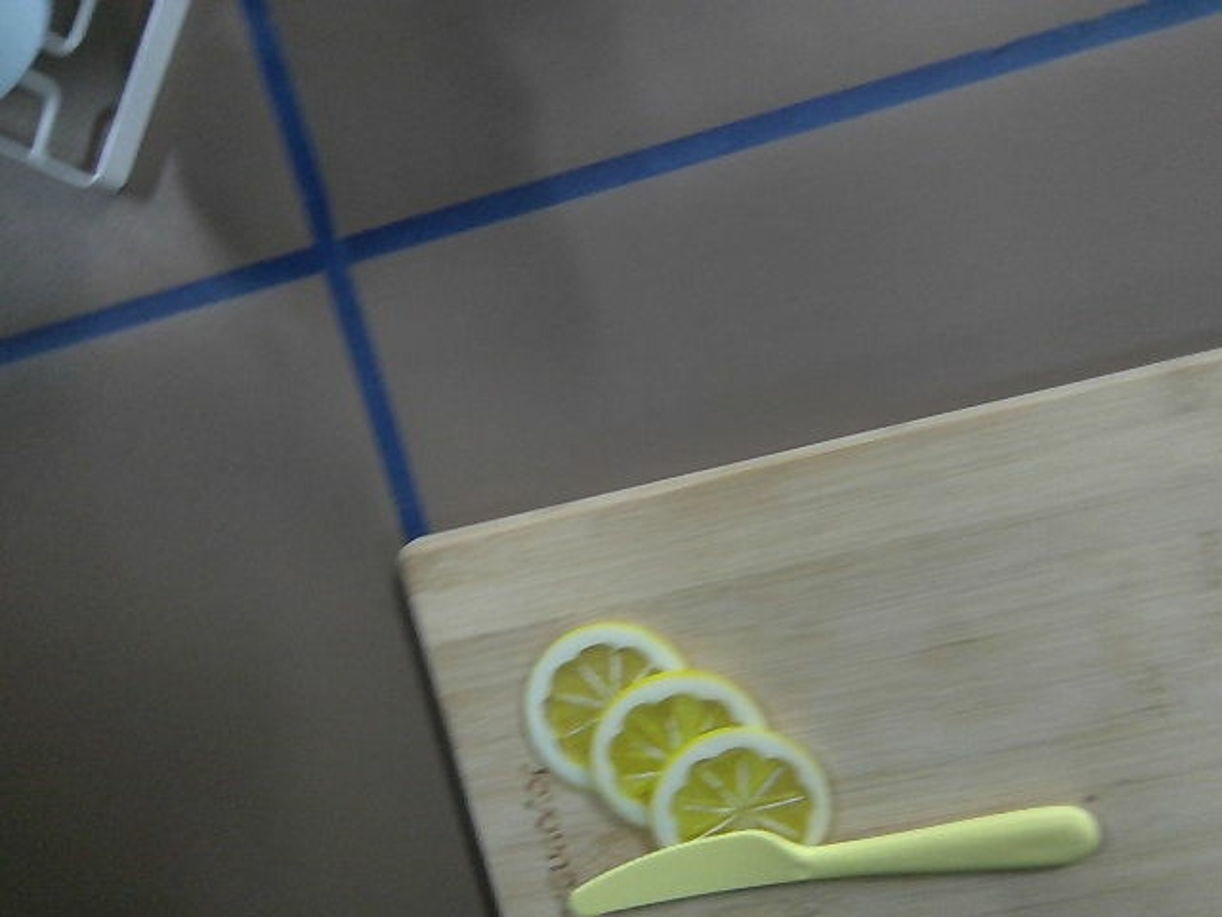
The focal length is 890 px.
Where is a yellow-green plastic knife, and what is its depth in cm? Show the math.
Position in the image: (1054, 835)
Edges: (588, 882), (1099, 827)
Size in pixels = sqrt((1099 - 588)^2 + (882 - 827)^2) = 514 px
Real size: about 17.1 cm
Distance = focal length * real size / size in pixels = 890 * 17.1 / 514 = 29.6 cm
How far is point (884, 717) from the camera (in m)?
0.298
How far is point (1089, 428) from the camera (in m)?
0.281
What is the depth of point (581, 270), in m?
0.308
